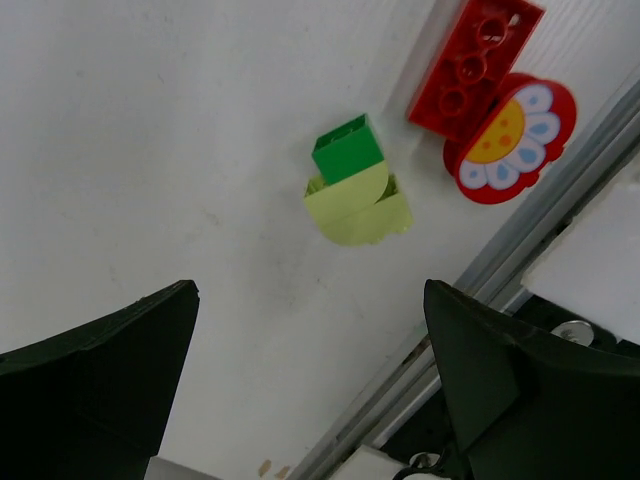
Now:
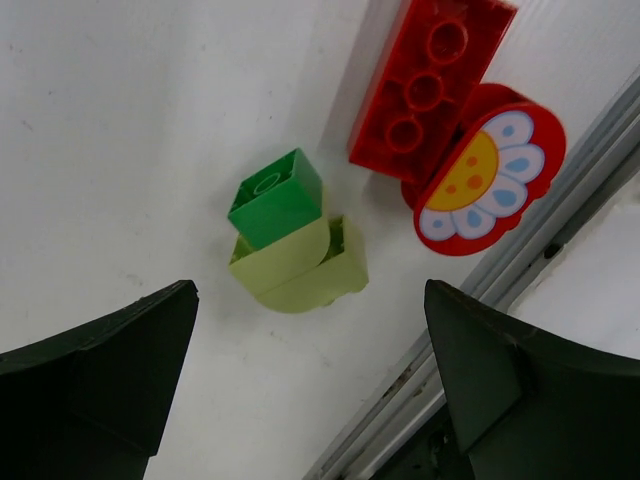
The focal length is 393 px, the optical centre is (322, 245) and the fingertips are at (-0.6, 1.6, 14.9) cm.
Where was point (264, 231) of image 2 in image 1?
[336, 169]
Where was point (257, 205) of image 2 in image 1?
[333, 148]
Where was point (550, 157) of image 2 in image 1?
[564, 124]
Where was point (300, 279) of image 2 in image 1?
[359, 214]
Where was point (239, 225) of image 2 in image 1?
[318, 162]
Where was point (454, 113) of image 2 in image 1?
[492, 88]
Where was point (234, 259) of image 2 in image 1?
[308, 194]
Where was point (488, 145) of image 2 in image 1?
[517, 111]
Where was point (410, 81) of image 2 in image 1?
[462, 60]
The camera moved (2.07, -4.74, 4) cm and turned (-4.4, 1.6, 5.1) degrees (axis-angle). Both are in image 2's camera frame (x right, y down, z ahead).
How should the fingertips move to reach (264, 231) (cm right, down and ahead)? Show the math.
In image 1: (336, 169)
Lens distortion: small
With the camera's turn undone = (336, 169) rotated by (4.4, -1.6, -5.1) degrees = (317, 137)
Disparity in y = 137 - 231 = -94 px
Pixels from centre = 137 - 245 = -108 px
Depth = (focal length × move down - pixels from centre × move ahead) / disparity = (393 × (-4.74) - (-108) × 4) / (-94) = (-1862.82 - (-432)) / (-94) = -1430.82 / (-94) = 15.2 cm
Right of the camera = (x - centre x) × depth / focal length = (264 - 322) × 15.2 / 393 = -2.2 cm
Down from the camera = (y - centre y) × depth / focal length = (231 - 245) × 15.2 / 393 = -0.5 cm
Offset = (right, down, depth) - fingertips = (-2.2, -0.5, 15.2) - (-0.6, 1.6, 14.9) = (-1.6, -2.1, 0.3) cm
If I closed now, would that point be between the fingertips? no
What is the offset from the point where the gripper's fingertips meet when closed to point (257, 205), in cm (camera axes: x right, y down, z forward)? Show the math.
In image 1: (333, 148)
Lens distortion: small
With the camera's turn undone = (333, 148) rotated by (4.4, -1.6, -5.1) degrees = (312, 115)
Disparity in y = 115 - 205 = -90 px
Pixels from centre = 115 - 245 = -130 px
Depth = (focal length × move down - pixels from centre × move ahead) / disparity = (393 × (-4.74) - (-130) × 4) / (-90) = (-1862.82 - (-520)) / (-90) = -1342.82 / (-90) = 14.9 cm
Right of the camera = (x - centre x) × depth / focal length = (257 - 322) × 14.9 / 393 = -2.5 cm
Down from the camera = (y - centre y) × depth / focal length = (205 - 245) × 14.9 / 393 = -1.5 cm
Offset = (right, down, depth) - fingertips = (-2.5, -1.5, 14.9) - (-0.6, 1.6, 14.9) = (-1.9, -3.1, 0.0) cm
If I closed now, would that point be between the fingertips? no
